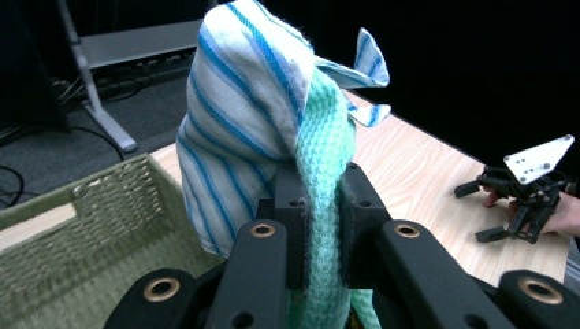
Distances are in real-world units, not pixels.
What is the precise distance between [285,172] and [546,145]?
477 millimetres

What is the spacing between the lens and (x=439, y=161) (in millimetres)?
613

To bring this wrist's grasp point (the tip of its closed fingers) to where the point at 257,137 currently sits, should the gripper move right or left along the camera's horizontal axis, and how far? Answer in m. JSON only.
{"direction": "left", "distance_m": 0.020}

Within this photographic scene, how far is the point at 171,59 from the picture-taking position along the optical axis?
7.136 ft

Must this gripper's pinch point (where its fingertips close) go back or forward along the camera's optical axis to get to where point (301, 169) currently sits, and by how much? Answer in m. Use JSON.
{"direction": "back", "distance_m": 0.019}

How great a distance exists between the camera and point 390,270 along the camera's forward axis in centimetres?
6.5

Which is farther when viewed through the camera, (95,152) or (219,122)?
(95,152)

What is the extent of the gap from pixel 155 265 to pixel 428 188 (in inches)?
18.43

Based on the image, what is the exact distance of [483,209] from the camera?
0.529m

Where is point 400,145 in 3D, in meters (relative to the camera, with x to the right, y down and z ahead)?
(0.235, -0.040, 0.633)

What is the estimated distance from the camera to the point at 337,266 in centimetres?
8.5

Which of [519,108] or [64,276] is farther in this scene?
[519,108]

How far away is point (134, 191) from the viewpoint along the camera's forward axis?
35.8 centimetres

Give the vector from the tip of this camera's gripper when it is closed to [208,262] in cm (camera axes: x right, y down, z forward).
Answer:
(-11.2, 11.5, 25.7)

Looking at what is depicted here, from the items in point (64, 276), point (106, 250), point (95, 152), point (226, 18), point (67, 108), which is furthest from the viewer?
point (67, 108)

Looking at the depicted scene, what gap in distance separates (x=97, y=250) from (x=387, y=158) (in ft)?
1.660

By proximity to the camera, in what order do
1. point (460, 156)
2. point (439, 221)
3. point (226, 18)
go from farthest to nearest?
point (460, 156) → point (439, 221) → point (226, 18)

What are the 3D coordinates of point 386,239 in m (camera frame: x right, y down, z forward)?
(0.022, 0.017, 0.069)

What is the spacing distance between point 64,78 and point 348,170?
6.600 feet

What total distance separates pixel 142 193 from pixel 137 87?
1762 mm

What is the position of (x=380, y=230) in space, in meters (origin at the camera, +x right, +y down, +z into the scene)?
(0.022, 0.016, 0.073)

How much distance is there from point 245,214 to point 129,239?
0.330 m

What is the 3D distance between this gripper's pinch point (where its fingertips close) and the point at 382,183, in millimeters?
456

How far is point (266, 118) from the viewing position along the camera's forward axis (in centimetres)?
9.7

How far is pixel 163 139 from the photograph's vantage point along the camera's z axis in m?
1.547

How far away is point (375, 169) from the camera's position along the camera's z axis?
1.853ft

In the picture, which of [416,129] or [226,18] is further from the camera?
[416,129]
